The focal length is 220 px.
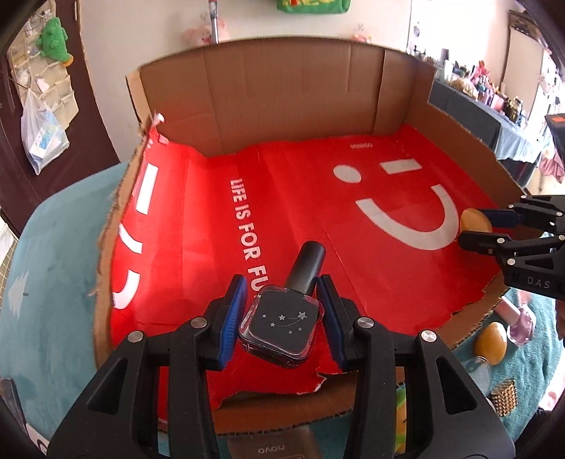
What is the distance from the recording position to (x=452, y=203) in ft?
0.653

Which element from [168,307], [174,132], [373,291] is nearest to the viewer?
[168,307]

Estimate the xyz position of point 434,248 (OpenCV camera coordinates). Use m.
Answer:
(0.140, 0.021, 0.162)

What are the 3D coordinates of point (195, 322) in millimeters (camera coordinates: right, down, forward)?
(-34, 38, 75)

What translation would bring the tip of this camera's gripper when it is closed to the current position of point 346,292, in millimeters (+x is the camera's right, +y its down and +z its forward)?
(46, 12, 12)

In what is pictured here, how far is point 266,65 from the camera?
0.182 metres

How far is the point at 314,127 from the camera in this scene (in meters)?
0.258

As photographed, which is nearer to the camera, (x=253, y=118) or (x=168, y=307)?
(x=168, y=307)

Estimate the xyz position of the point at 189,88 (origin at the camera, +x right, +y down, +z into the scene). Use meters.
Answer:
(-0.093, -0.140, 0.178)

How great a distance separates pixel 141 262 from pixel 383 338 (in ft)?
0.470

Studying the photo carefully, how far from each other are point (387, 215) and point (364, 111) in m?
0.159

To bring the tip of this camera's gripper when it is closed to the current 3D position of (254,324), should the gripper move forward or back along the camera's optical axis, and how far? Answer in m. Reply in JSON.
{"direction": "back", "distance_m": 0.040}

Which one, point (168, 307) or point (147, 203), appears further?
point (147, 203)

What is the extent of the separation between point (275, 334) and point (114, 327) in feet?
0.261

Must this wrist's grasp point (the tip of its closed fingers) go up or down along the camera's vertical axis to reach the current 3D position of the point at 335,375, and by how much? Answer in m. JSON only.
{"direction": "down", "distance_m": 0.055}

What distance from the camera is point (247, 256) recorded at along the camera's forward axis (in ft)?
0.535

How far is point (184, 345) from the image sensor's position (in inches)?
2.42

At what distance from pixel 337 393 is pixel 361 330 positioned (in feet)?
0.215

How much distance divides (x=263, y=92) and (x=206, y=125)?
0.073 m

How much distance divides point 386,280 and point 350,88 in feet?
0.736

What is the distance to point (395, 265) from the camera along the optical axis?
153 mm

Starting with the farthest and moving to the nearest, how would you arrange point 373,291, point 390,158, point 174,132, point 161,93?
point 390,158 > point 174,132 > point 161,93 > point 373,291

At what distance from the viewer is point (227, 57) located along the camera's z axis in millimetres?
164

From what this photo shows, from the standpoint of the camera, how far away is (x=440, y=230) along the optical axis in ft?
0.573

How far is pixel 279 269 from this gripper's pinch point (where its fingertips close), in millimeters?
25

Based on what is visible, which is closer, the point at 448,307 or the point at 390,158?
the point at 448,307

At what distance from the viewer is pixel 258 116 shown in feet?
0.748
